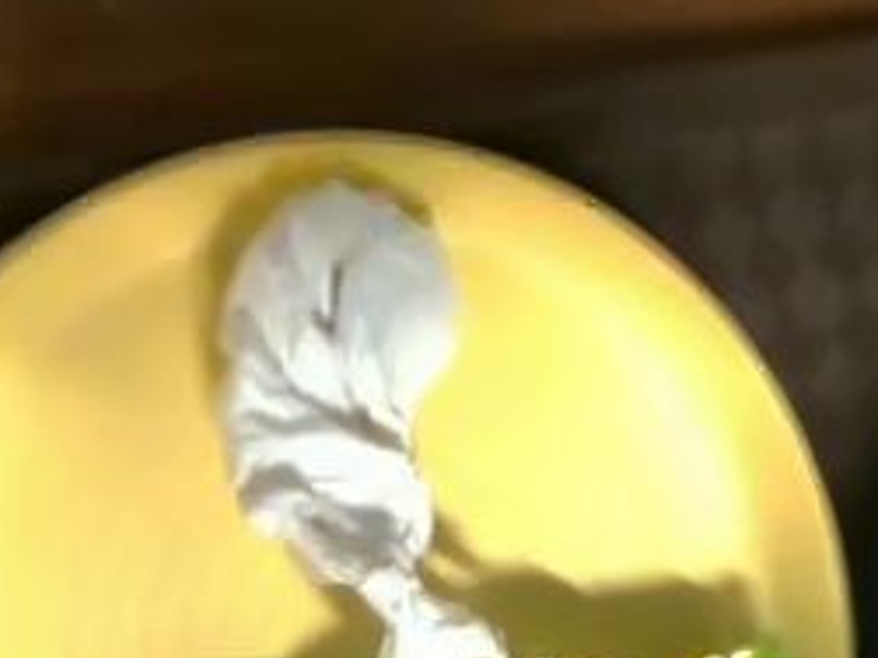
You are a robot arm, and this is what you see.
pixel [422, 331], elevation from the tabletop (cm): 3
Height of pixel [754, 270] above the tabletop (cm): 0
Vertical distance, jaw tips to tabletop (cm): 14
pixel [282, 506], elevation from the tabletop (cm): 3
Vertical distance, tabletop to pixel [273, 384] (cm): 3
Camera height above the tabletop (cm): 23
